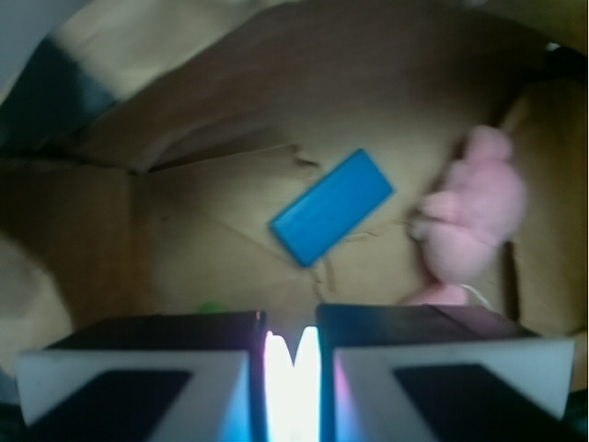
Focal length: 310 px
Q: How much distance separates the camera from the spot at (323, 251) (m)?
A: 0.162 m
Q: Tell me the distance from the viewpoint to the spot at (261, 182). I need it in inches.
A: 6.8 in
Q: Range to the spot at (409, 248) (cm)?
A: 17.3 cm
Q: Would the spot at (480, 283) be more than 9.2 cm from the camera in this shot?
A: yep
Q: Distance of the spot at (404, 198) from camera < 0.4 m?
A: yep
